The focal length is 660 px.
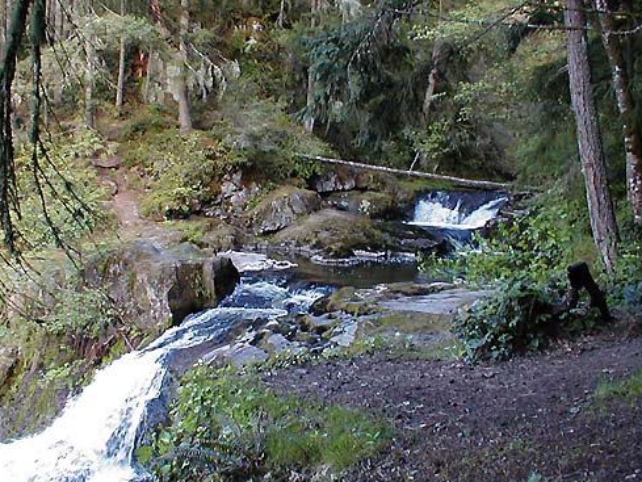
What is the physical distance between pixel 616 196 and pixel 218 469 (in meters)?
8.58

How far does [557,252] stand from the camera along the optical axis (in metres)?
10.3

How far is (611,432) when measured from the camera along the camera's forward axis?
4169 mm

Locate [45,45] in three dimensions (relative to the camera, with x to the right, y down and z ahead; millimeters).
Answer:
(-1054, -748, 2487)

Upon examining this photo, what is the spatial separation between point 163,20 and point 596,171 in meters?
7.28

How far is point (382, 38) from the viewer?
878cm

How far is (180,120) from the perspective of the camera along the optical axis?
20.8m

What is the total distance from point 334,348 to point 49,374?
14.8 ft

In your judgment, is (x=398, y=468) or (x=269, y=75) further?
(x=269, y=75)

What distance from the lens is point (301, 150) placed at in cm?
1971

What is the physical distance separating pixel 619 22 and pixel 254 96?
41.8ft

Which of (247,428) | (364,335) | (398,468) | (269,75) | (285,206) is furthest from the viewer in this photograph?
(269,75)

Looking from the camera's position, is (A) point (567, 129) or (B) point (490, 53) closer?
(A) point (567, 129)

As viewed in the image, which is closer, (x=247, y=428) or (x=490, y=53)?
(x=247, y=428)

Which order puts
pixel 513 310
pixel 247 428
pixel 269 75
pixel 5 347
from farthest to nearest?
pixel 269 75 → pixel 5 347 → pixel 513 310 → pixel 247 428

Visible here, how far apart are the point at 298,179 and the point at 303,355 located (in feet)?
39.8

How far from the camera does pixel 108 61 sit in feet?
74.7

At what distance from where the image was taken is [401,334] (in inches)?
351

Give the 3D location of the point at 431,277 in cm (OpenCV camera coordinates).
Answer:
(230, 77, 1382)

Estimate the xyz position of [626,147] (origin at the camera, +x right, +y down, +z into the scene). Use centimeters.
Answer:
(436, -133, 951)

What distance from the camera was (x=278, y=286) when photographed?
12975 mm

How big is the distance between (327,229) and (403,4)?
8.68 metres

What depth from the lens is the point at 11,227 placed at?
249cm
